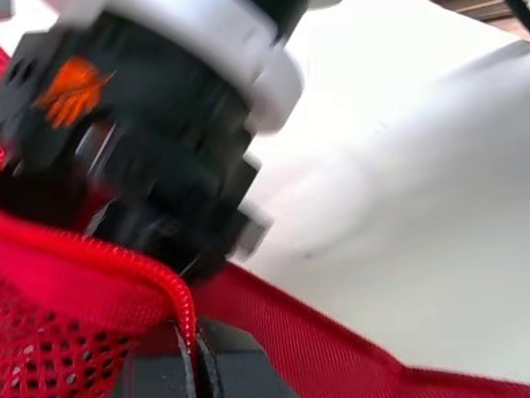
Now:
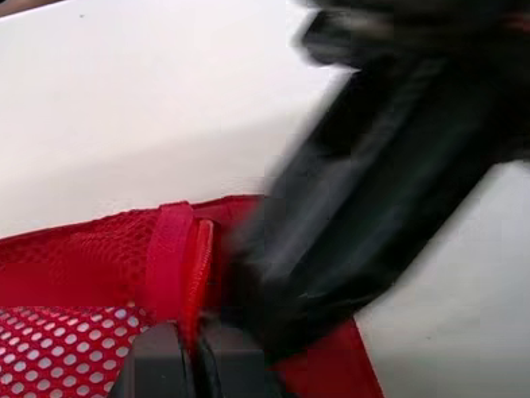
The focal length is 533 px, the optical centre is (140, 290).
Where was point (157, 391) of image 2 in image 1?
on the gripper
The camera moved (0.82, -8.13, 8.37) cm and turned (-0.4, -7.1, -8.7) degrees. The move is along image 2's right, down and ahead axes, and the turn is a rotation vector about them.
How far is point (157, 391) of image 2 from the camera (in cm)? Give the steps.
Match in image 1: it moves with the camera, so can't triangulate
Estimated depth ≈ 6.9 cm
